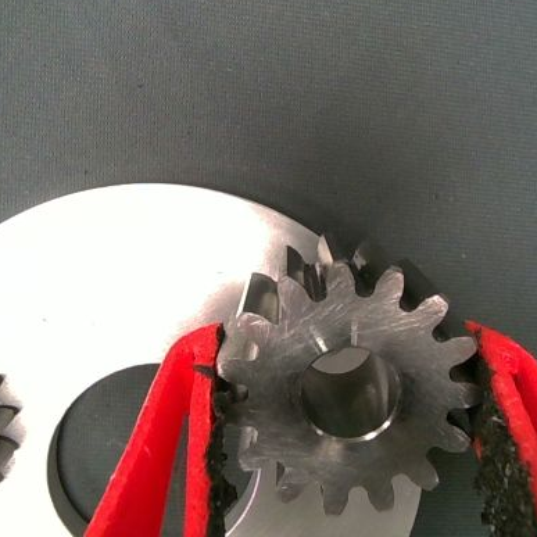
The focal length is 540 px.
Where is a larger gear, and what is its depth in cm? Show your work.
Position in the image: (375, 385)
Edge pixels: (226, 341), (450, 415)
Size in pixels = √((450 − 226)² + (415 − 341)²) = 236 px
Actual size ≈ 3.7 cm
Distance = focal length × actual size ÷ size in pixels = 540 × 3.7 ÷ 236 = 8.5 cm
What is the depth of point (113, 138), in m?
0.137
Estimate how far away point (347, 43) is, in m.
0.143
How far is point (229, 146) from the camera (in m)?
0.141
